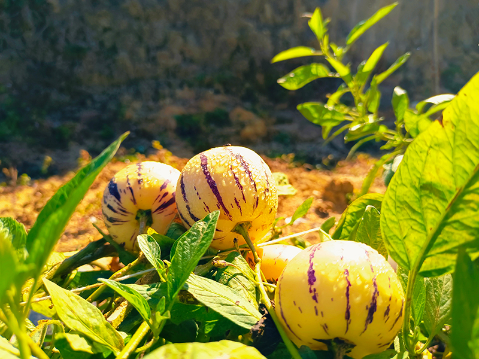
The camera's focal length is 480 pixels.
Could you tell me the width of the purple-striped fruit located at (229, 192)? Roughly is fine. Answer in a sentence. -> The span of the purple-striped fruit located at (229, 192) from edge to edge is 80 millimetres.
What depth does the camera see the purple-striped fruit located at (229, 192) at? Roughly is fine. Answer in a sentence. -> From the viewpoint of this photo, the purple-striped fruit located at (229, 192) is 364 millimetres away.
